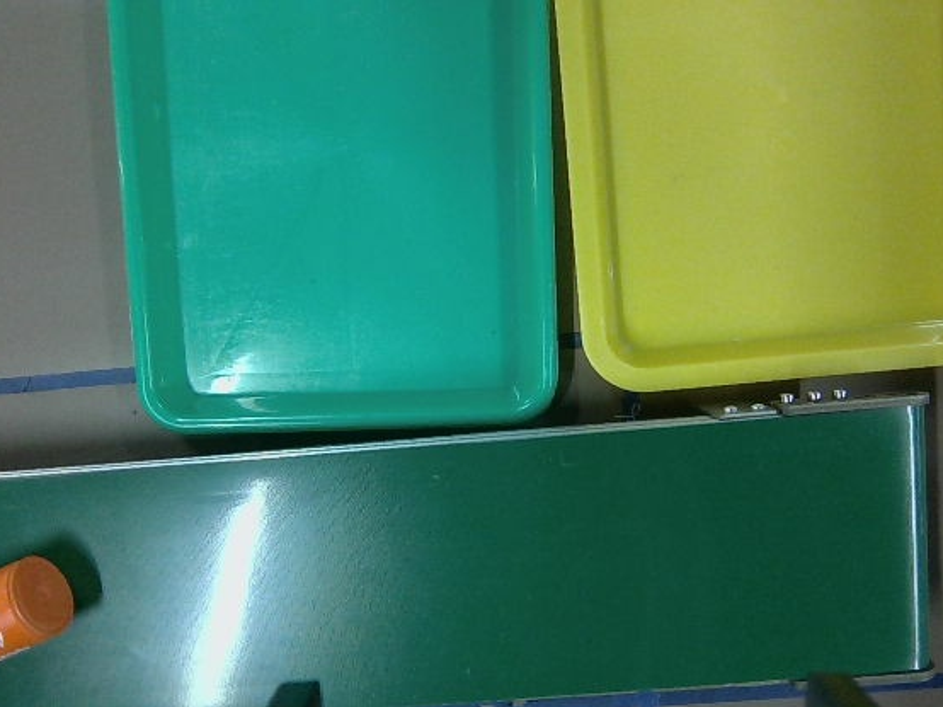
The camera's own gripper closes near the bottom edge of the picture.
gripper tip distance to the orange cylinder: 0.377 m
